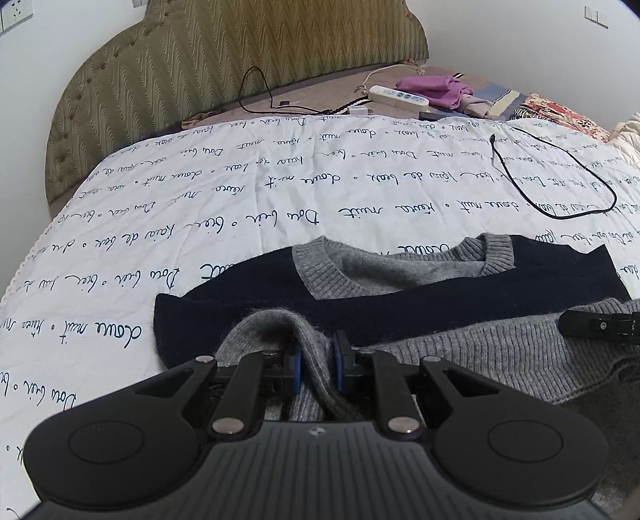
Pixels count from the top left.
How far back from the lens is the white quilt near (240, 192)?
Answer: ~340 millimeters
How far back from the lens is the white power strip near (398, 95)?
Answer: ~711 millimeters
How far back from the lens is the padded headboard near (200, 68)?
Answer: ~648 millimeters
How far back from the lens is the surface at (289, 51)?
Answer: ~833 millimeters
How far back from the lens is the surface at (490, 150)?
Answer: ~415 millimeters
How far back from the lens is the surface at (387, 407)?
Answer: ~65 millimeters
